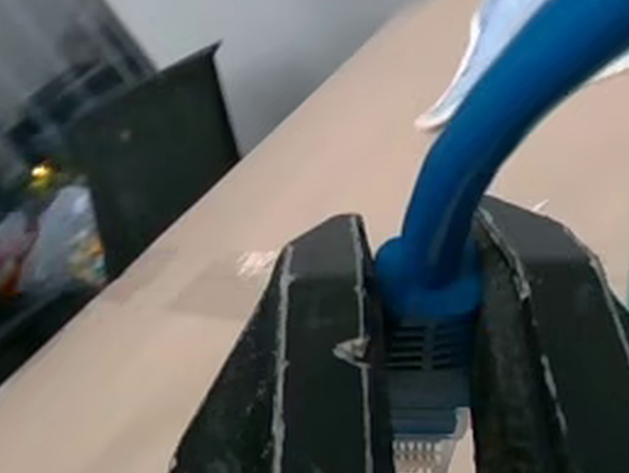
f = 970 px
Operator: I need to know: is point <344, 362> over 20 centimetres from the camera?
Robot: Nope.
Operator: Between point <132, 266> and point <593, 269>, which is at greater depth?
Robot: Point <132, 266>.
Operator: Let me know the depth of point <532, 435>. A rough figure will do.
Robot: Roughly 7 centimetres.
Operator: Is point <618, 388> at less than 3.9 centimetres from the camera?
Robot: Nope.
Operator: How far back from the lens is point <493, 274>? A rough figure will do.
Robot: Roughly 8 centimetres.
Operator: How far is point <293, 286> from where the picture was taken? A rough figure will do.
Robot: Roughly 8 centimetres.
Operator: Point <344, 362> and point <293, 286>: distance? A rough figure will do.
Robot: Roughly 1 centimetre.
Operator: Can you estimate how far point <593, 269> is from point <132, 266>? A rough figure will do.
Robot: Roughly 68 centimetres.
